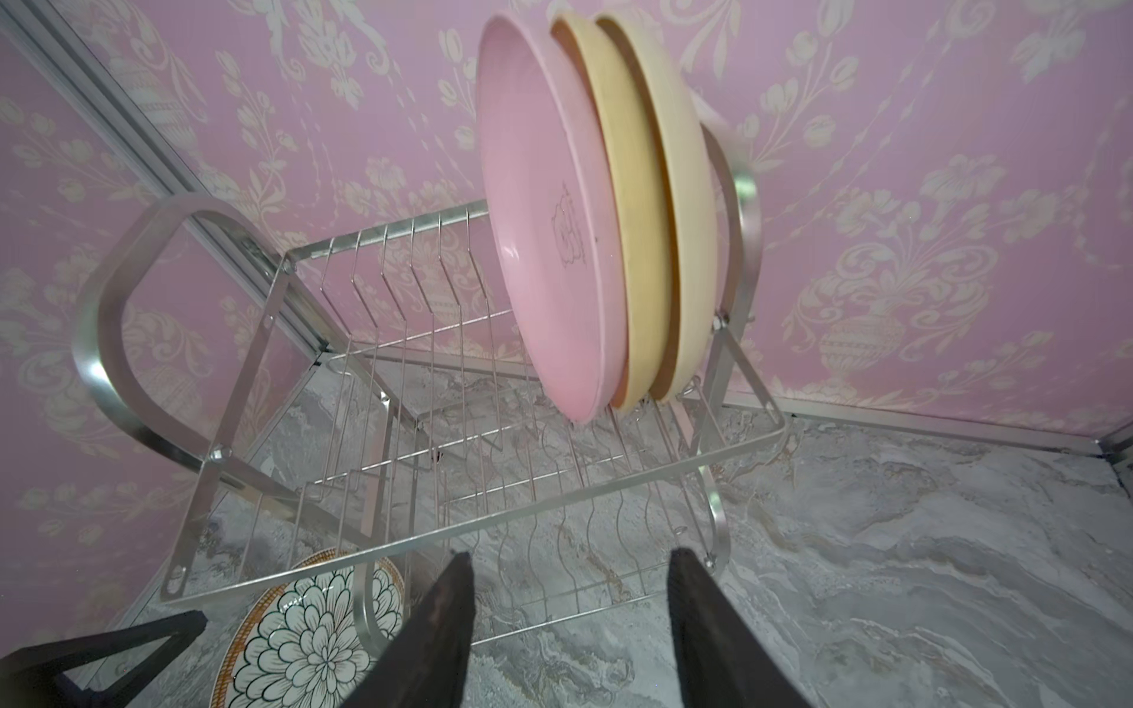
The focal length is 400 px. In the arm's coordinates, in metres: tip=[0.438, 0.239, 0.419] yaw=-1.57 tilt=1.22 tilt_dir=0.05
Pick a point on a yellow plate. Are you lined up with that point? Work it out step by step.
Yellow plate: pixel (619, 101)
Where the gripper would land if it went straight down: (621, 698)
Offset right in the image ≈ 0.027 m
Offset up in the image ≈ 0.129 m
Image right, in the arm's axes = (cos(yaw), sin(yaw)) = (cos(-1.57), sin(-1.57)) = (0.001, -1.000)
Image up, in the arm's axes = (-sin(yaw), cos(yaw)) = (1.000, 0.001)
Move = offset right × image right + offset up × image up = 0.027 × (0.001, -1.000) + 0.129 × (1.000, 0.001) = (0.129, -0.027) m
New position = tip + move = (0.438, 0.239) + (0.129, -0.027) = (0.567, 0.212) m
Distance to move = √(0.129² + (-0.027)²) = 0.132 m
Lined up (within 0.02 m)? 0.132 ≥ 0.02, so no
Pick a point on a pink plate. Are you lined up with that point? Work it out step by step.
Pink plate: pixel (549, 187)
Where the gripper would land if it went straight down: (621, 698)
Offset right in the image ≈ -0.011 m
Offset up in the image ≈ 0.202 m
Image right, in the arm's axes = (cos(yaw), sin(yaw)) = (cos(-1.57), sin(-1.57)) = (0.001, -1.000)
Image up, in the arm's axes = (-sin(yaw), cos(yaw)) = (1.000, 0.001)
Move = offset right × image right + offset up × image up = -0.011 × (0.001, -1.000) + 0.202 × (1.000, 0.001) = (0.202, 0.011) m
New position = tip + move = (0.438, 0.239) + (0.202, 0.011) = (0.640, 0.250) m
Distance to move = √(0.202² + 0.011²) = 0.202 m
Lined up (within 0.02 m)? 0.202 ≥ 0.02, so no
